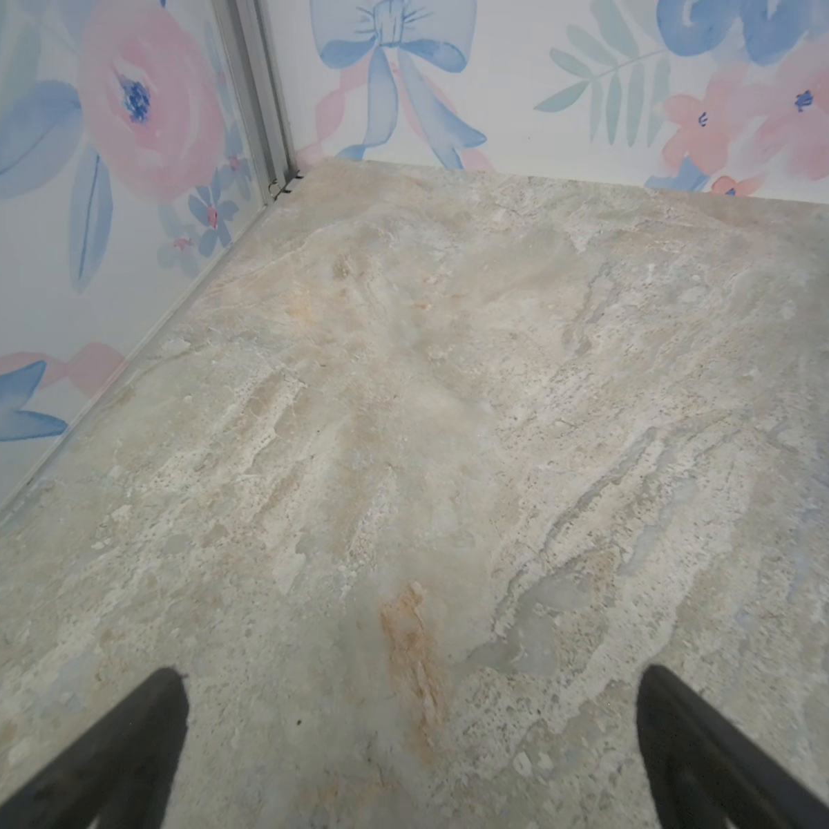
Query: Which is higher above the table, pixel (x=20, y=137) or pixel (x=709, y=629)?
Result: pixel (x=20, y=137)
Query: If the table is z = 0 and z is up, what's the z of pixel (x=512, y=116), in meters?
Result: 0.038 meters
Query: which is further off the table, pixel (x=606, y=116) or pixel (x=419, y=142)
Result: pixel (x=606, y=116)
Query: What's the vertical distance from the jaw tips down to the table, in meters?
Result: 0.085 meters
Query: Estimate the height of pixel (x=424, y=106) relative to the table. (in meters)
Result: 0.043 meters
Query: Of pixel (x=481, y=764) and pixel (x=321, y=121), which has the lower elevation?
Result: pixel (x=481, y=764)
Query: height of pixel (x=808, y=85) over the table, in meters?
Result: 0.066 meters
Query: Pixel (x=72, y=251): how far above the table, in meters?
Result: 0.035 meters
